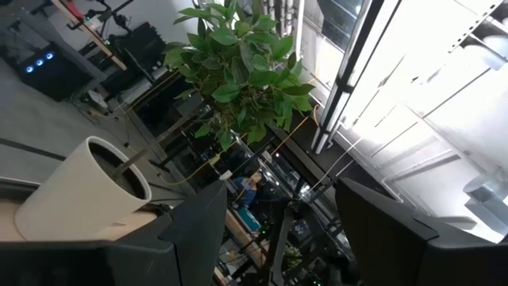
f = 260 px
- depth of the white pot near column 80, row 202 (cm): 34.8
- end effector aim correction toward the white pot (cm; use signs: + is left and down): [+25.1, +13.6]
